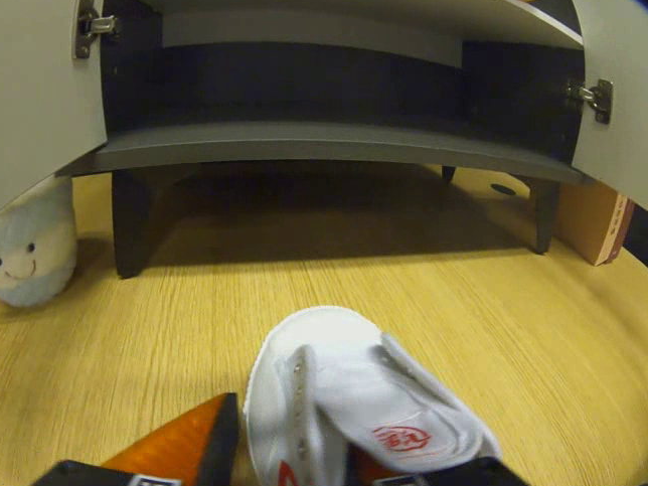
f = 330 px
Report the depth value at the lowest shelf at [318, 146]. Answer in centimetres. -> Depth: 25 centimetres.
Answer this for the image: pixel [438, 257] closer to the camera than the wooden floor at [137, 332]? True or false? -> false
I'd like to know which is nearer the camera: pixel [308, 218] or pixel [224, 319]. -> It's pixel [224, 319].
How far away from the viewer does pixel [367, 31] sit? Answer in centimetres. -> The depth is 49 centimetres.
